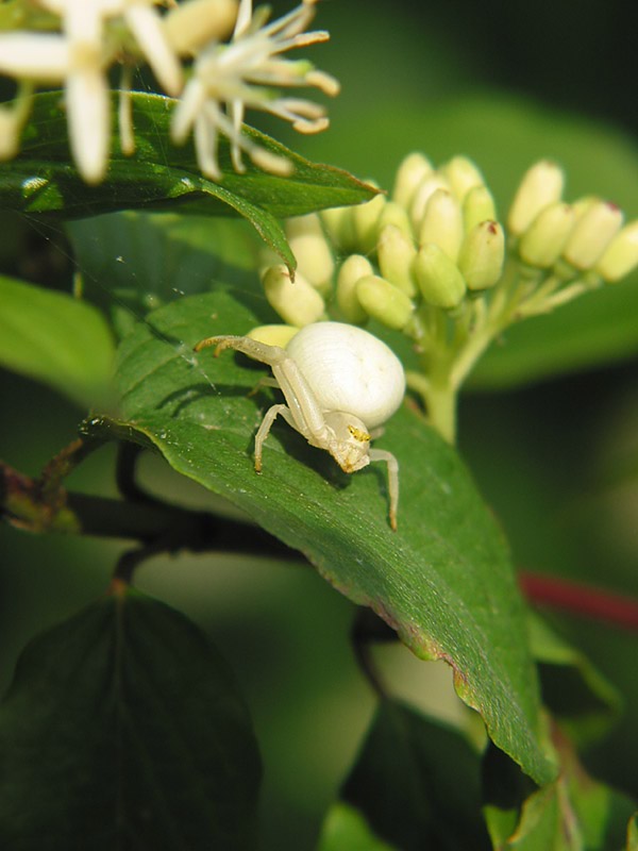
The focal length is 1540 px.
- object width the white crab spider: 13 mm
- measured distance the pale green flower bud at pixel (312, 251) to the cluster of flower buds at pixel (395, 251): 7 mm
- d(the white crab spider at pixel (331, 393), the green leaf at pixel (346, 511)): 8 mm
